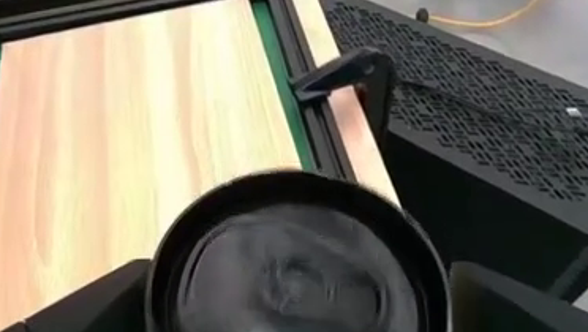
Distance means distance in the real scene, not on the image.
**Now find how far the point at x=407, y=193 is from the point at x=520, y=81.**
approx. 9.3 in

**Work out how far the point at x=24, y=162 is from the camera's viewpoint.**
approx. 12.3 in

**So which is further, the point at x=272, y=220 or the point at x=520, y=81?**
the point at x=520, y=81

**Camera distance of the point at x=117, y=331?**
approx. 3.2 in

